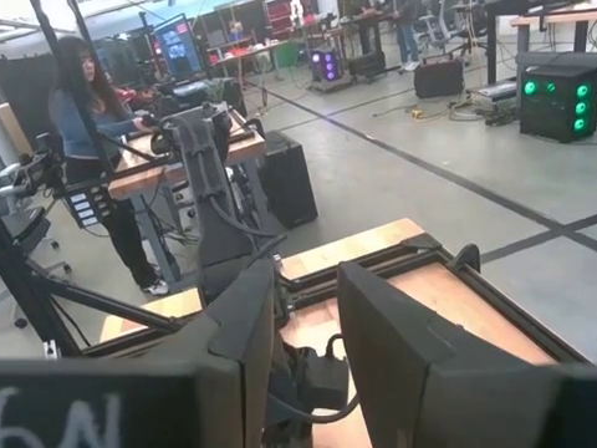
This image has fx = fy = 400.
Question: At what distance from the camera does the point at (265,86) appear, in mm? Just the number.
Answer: 5872

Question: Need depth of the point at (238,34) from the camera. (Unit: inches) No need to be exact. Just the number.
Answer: 207

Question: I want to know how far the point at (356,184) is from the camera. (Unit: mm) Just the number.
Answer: 3331

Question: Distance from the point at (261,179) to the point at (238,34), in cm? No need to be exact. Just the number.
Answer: 343

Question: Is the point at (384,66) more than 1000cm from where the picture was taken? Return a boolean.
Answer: False

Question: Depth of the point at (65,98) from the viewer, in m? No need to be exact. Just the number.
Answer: 1.93

